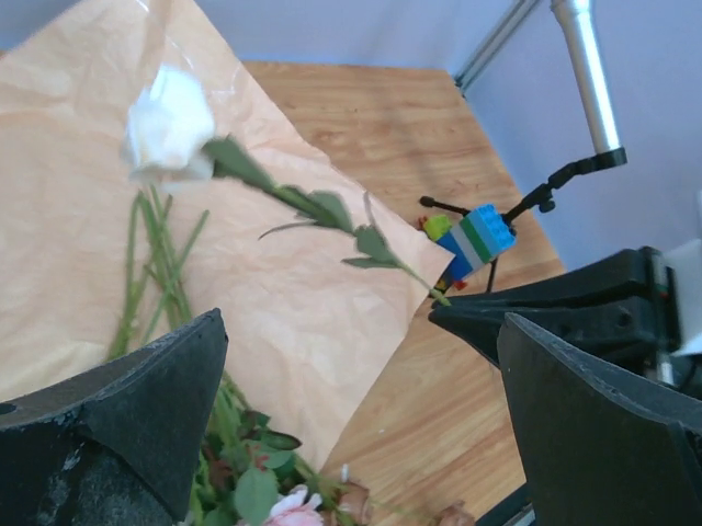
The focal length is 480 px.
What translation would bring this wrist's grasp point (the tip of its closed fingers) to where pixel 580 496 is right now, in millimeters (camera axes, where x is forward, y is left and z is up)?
(-59, -42, -27)

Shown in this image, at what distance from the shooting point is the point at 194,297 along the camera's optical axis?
0.51 metres

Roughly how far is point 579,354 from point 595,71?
547mm

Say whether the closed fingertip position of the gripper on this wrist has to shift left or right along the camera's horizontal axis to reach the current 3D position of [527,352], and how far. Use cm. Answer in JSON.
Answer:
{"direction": "right", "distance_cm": 4.2}

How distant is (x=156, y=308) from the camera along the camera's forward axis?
49.3 centimetres

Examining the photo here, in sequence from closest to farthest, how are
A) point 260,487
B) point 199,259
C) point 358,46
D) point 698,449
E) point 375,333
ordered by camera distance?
point 698,449 < point 260,487 < point 199,259 < point 375,333 < point 358,46

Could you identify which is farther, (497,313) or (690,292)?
(497,313)

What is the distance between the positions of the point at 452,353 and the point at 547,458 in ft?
1.78

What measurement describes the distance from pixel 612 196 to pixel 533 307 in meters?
0.65

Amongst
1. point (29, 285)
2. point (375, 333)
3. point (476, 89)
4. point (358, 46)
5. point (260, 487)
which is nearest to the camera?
point (260, 487)

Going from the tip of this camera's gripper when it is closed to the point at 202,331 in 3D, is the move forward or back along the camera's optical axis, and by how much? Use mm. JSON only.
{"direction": "back", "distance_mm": 23}

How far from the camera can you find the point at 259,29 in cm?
69.1

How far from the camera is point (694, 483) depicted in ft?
0.20

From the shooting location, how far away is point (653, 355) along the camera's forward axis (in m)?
0.23

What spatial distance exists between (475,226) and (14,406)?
22.71 inches

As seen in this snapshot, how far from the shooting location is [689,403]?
0.265 ft

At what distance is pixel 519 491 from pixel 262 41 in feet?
2.36

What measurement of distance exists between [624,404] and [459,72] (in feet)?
3.36

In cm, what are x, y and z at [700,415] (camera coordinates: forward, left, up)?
(7.3, -5.6, -2.4)

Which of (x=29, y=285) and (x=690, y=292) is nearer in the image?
(x=690, y=292)

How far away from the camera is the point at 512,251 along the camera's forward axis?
791mm

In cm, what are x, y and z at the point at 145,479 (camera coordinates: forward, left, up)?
(9.4, 4.1, -4.3)

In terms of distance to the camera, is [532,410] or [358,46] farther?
[358,46]

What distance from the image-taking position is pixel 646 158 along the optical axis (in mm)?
750

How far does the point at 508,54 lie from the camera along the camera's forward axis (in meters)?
0.92

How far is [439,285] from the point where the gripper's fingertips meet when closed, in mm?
525

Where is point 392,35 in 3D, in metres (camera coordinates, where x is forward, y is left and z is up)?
(0.817, -0.071, 0.393)
